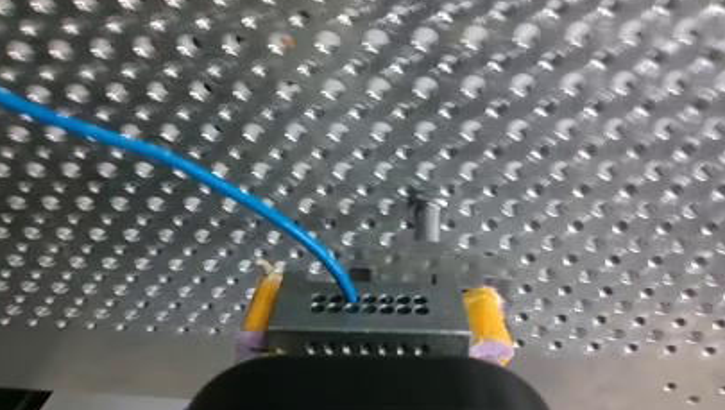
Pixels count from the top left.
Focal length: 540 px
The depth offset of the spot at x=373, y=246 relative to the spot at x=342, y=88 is 4.3 centimeters.
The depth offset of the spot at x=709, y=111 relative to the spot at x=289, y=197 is -4.7 centimeters.
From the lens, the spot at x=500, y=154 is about 24.2 centimeters away.
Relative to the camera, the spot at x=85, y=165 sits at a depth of 27.3 centimeters.
